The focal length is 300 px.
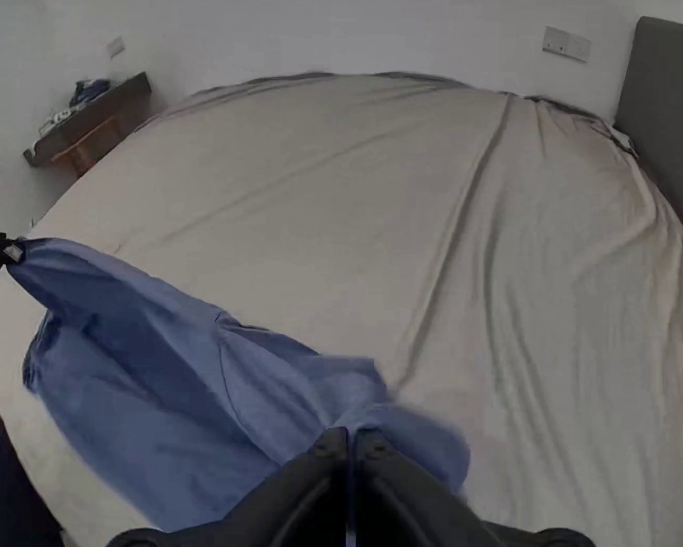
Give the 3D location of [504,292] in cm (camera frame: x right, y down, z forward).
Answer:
(19.9, 2.0, 33.0)

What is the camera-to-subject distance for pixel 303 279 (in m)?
0.376

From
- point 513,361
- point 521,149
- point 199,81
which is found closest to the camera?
point 513,361

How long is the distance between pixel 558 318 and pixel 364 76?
3.667ft

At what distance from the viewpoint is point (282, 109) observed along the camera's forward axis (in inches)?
32.94

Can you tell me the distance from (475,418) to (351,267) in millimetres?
230

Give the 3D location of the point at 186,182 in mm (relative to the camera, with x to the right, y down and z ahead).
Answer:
(-348, -211, 603)

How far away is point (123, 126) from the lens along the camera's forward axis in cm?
132.8

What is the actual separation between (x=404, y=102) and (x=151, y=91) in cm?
153.1

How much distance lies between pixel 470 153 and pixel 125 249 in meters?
0.705

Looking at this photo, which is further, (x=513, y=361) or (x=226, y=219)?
(x=226, y=219)

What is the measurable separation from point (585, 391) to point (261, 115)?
0.984 m

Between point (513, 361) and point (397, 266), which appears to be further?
point (397, 266)

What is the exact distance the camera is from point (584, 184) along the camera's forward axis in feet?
1.559

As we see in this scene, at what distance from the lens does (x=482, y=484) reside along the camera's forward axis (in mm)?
203

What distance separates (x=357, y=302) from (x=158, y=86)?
1826 mm

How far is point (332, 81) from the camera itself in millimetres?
1010

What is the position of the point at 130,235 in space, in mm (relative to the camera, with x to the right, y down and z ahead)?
(-423, -89, 509)

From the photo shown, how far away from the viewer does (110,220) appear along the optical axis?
57.0 centimetres

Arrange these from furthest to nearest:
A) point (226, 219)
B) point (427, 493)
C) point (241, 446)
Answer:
point (226, 219) → point (241, 446) → point (427, 493)

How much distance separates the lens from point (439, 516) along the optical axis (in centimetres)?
5.0

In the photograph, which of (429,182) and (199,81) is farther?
(199,81)

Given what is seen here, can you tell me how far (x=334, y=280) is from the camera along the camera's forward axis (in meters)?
0.369
